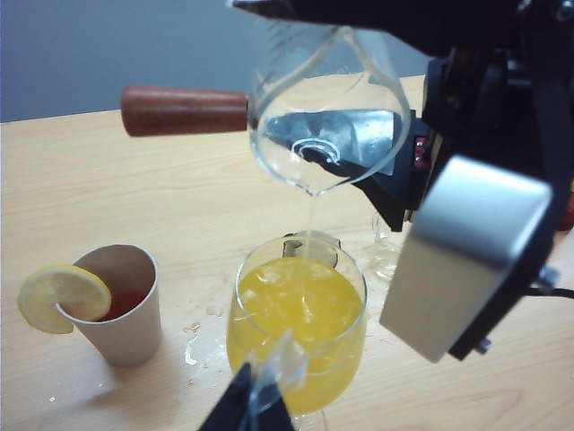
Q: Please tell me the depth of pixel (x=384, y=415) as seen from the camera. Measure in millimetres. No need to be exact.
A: 352 mm
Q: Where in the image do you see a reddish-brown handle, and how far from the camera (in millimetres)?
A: (x=184, y=109), 152 mm
